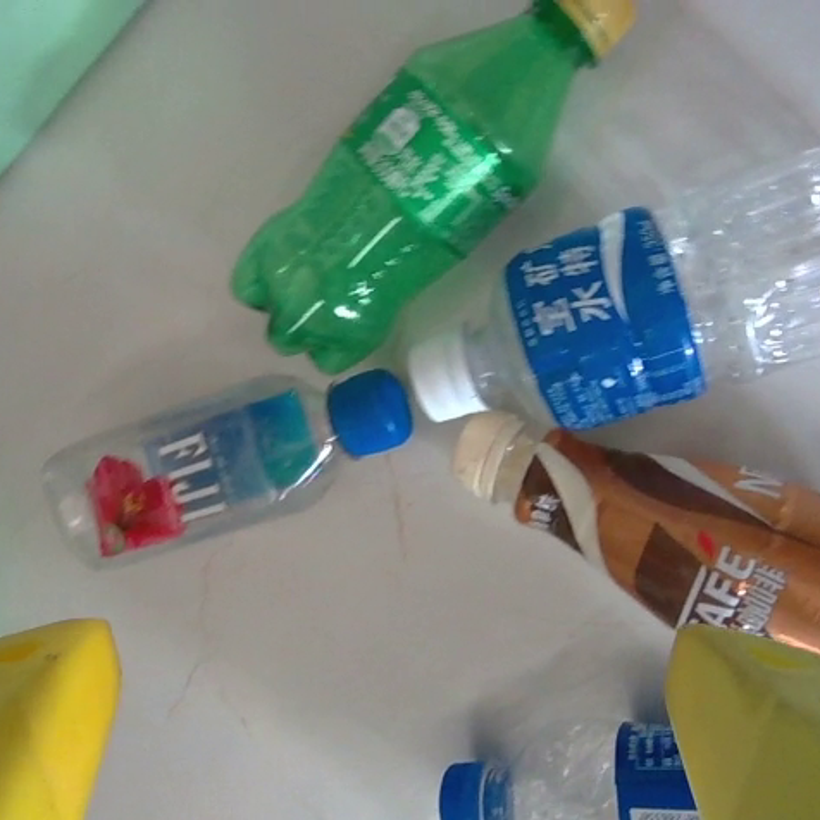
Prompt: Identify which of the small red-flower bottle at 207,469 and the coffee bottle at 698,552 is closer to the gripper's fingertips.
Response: coffee bottle

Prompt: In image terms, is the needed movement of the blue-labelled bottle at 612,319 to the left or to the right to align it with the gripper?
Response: left

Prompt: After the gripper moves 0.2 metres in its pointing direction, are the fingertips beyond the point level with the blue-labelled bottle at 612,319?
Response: yes

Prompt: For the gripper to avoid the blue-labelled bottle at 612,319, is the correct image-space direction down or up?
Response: down

